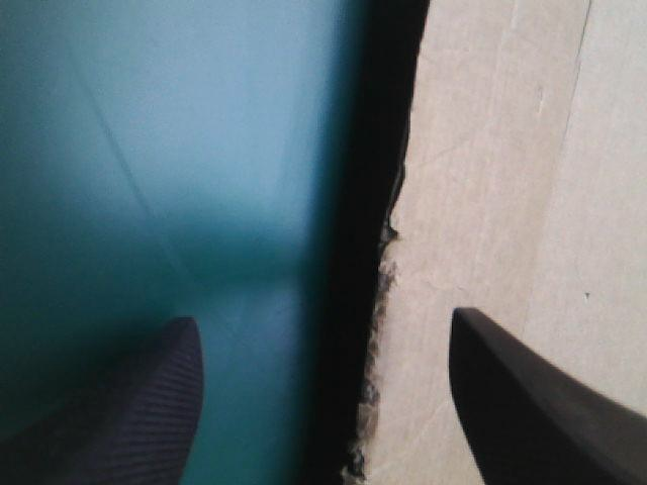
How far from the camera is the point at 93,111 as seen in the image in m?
0.11

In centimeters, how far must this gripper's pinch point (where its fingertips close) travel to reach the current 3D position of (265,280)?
3.5

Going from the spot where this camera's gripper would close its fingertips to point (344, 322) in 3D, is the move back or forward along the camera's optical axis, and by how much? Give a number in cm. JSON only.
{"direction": "forward", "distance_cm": 4.6}

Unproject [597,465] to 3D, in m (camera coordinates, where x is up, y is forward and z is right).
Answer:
(-0.030, 0.060, 0.033)

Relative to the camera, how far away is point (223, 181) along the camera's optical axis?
0.13 m

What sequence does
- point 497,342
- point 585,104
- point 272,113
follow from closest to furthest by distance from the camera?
point 497,342, point 272,113, point 585,104

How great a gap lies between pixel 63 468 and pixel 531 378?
0.231ft

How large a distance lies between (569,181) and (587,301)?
7.0 cm

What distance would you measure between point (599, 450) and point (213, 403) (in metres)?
0.11

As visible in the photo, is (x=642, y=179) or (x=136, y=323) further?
(x=642, y=179)

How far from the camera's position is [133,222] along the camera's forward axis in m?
0.12

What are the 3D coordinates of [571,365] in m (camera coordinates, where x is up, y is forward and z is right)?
(-0.076, 0.258, 0.129)

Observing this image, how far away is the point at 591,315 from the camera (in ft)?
0.85

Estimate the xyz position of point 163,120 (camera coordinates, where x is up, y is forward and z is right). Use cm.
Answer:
(2.4, 12.3, -3.8)

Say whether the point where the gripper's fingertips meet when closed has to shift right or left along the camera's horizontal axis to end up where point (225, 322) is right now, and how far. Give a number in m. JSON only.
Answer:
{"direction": "left", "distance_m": 0.028}

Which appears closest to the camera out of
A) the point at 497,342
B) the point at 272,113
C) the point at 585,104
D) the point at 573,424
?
the point at 573,424

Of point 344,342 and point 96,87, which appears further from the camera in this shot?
point 344,342

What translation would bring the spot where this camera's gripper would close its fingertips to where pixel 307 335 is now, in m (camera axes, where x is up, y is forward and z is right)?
(-0.006, 0.040, -0.005)

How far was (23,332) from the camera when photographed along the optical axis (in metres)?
0.12

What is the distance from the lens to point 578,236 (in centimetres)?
23.7

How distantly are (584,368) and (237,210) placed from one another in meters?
0.22

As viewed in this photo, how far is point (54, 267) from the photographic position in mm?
116

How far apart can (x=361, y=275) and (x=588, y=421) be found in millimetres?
99

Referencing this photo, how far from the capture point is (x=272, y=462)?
16.2 centimetres

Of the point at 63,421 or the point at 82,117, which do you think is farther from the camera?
the point at 82,117

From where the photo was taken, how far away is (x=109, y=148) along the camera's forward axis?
0.12 metres
